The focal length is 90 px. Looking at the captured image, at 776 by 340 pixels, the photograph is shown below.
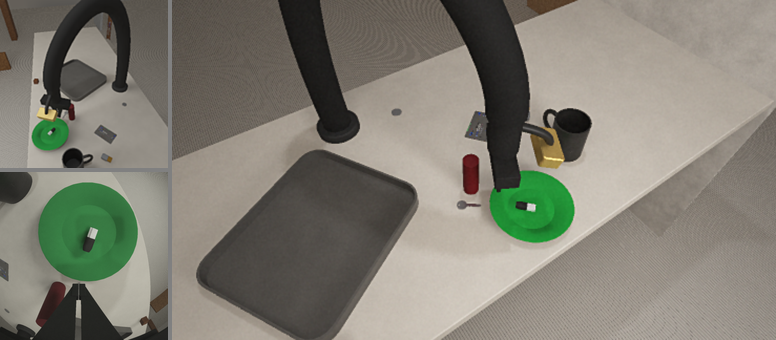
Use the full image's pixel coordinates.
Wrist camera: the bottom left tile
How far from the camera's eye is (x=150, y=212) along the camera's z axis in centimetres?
76.5

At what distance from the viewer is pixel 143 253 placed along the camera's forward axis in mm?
156

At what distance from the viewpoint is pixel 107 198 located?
0.114m

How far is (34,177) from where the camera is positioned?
10.3cm

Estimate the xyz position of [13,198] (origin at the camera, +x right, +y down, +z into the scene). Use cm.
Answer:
(-11.6, -9.7, 9.5)

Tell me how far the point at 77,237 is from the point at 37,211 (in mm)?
83

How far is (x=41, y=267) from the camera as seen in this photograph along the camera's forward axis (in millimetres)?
154

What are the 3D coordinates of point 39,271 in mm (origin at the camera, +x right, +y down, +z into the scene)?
(-86, 31, 157)

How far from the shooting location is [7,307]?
19.4cm

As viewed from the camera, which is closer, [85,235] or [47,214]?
[47,214]

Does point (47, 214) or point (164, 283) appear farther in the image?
point (164, 283)

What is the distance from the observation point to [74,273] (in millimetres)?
143

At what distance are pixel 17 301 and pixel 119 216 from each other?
317 mm

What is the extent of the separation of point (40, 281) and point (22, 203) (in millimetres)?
159

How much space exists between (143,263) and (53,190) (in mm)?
220

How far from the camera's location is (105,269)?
5.74 inches

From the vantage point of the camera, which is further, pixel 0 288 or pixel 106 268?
pixel 0 288
